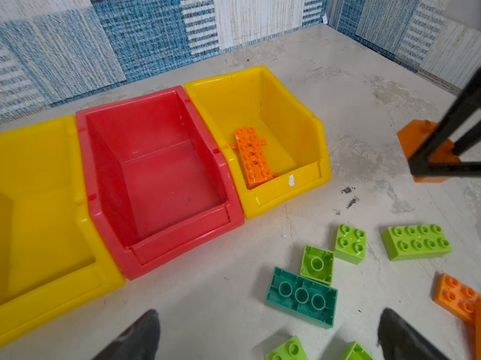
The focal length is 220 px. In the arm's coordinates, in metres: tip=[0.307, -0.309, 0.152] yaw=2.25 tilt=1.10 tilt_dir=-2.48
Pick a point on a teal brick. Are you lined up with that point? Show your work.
Teal brick: pixel (302, 297)
Spot straight below the gripper: (260, 345)
Error right in the image: about 0.040 m
Error up in the image: about 0.036 m
Image right, in the arm's axes = (cos(yaw), sin(yaw)) = (cos(2.25), sin(2.25)) = (-0.628, 0.778)
Image up, in the arm's axes = (-sin(yaw), cos(yaw)) = (-0.778, -0.628)
Move = error right * image right + error up * image up = 0.040 * (-0.628, 0.778) + 0.036 * (-0.778, -0.628) = (-0.053, 0.009) m
Goal = tip + move = (0.307, -0.309) + (-0.053, 0.009) = (0.254, -0.300) m
Length of the move = sqrt((-0.053)^2 + 0.009^2) = 0.054 m
Lined up (within 0.02 m)? 0.054 >= 0.02, so no
